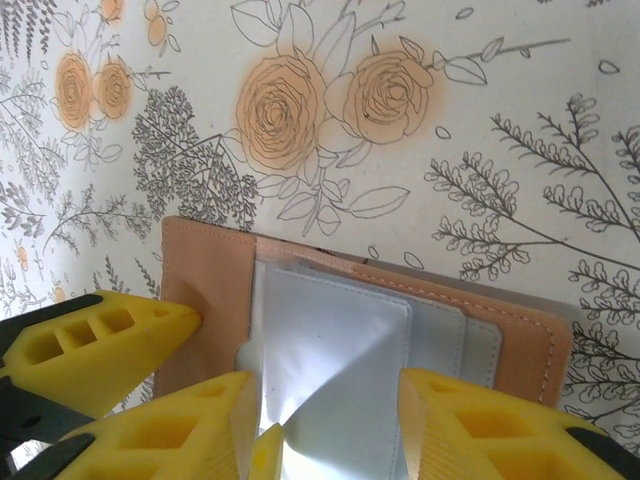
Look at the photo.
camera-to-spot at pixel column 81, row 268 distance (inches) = 9.1
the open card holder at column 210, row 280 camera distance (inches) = 6.5
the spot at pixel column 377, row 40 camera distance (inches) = 4.4
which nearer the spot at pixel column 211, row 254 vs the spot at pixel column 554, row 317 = spot at pixel column 554, row 317
